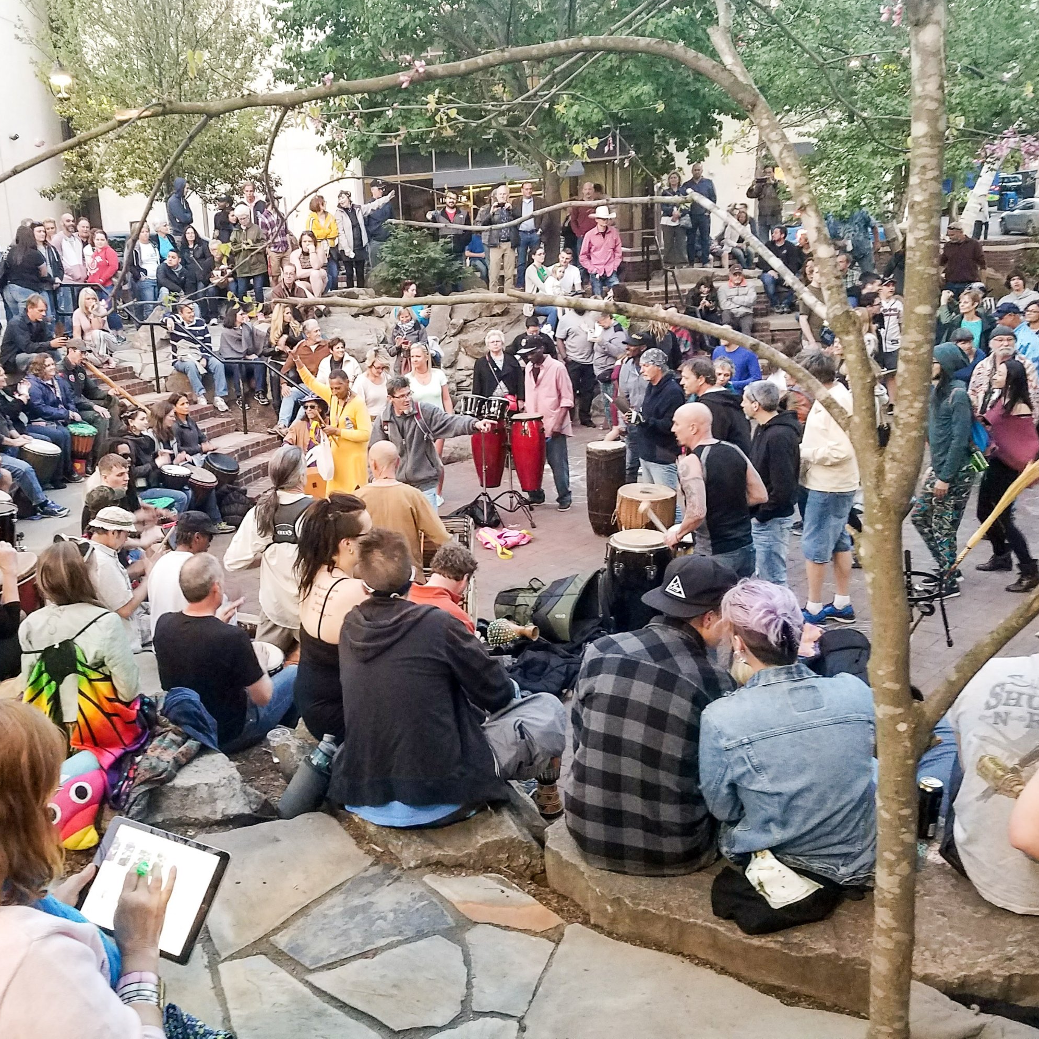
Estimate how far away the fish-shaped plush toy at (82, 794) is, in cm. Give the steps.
Opposite edges: (85, 750), (70, 849)
Real size ≈ 36.2 cm
Size in pixels = sqrt((85 - 70)^2 + (849 - 750)^2) = 100 px
Focal length ≈ 1120 px
Depth = focal length * real size / size in pixels = 1120 * 36.2 / 100 = 405.4 cm
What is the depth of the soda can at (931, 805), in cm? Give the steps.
Opposite edges: (931, 777), (929, 839)
Real size ≈ 21.4 cm
Size in pixels = sqrt((931 - 929)^2 + (839 - 777)^2) = 62 px
Depth = focal length * real size / size in pixels = 1120 * 21.4 / 62 = 386.6 cm
